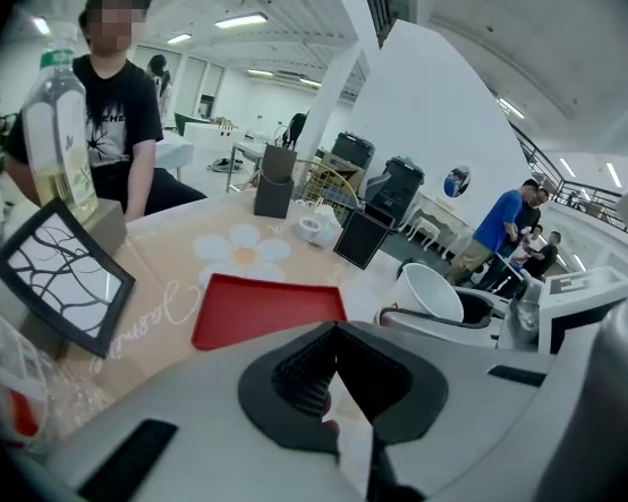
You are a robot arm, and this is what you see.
Camera distance of point (425,118) (meters)? A rough figure will do. Just the number.
=> 1.9
How much distance lies between point (418,96) and point (227,94), point to point (meters)? A rough figure will do. Just the number.
=> 5.3
Can you see whether point (397,230) or the tray located at (268,314) is farther from the camera?
=> point (397,230)
Of point (237,120) and point (418,96), which one is farther from the camera?
=> point (237,120)
Which has the lower depth value, point (227,94) or point (468,142)?
=> point (468,142)
camera to point (350,137) distance pls
Measure in meters. A rough figure will do. Just the number.
=> 2.0
